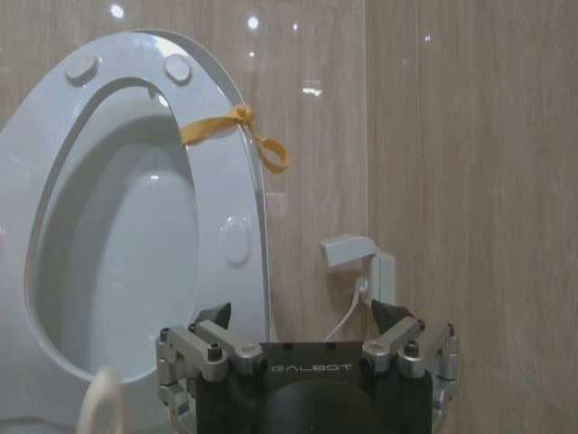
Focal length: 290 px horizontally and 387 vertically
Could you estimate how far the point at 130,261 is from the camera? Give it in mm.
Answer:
449 mm
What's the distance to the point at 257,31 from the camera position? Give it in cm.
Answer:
73.0 cm
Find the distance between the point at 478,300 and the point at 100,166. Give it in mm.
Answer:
584 mm
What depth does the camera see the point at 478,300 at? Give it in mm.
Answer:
411 mm
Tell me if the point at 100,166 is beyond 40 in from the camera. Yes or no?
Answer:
No
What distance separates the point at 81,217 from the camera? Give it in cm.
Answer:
44.2 cm
